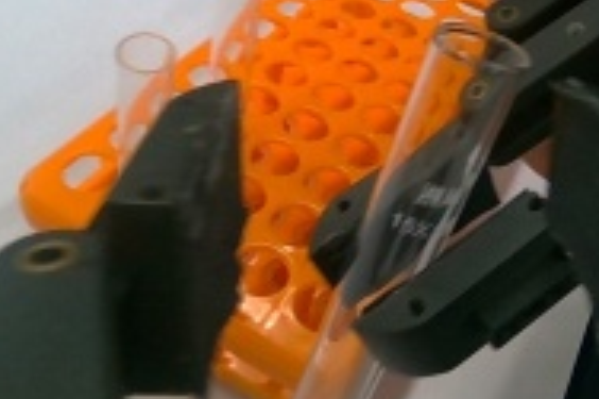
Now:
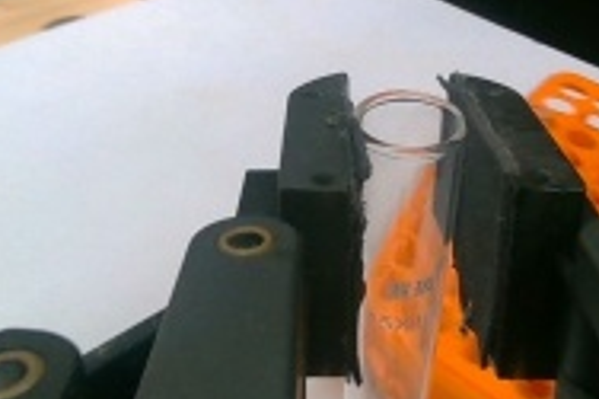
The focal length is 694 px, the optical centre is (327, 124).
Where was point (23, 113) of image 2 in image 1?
out of view
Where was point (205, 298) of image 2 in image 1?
on the gripper
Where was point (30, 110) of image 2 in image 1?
out of view
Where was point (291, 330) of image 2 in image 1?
on the gripper
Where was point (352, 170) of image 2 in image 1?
on the gripper
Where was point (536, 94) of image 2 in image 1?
out of view
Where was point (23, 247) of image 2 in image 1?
out of view
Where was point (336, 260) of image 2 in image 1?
on the gripper
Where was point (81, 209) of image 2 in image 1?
out of view
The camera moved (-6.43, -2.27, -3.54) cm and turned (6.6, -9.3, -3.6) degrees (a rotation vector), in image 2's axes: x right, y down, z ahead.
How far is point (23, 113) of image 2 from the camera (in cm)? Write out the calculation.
Same point in image 1: out of view, so can't triangulate
Depth by eye ≈ 41.1 cm
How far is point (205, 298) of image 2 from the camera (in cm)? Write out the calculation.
Same point in image 1: it moves with the camera, so can't triangulate
Depth by eye ≈ 6.6 cm
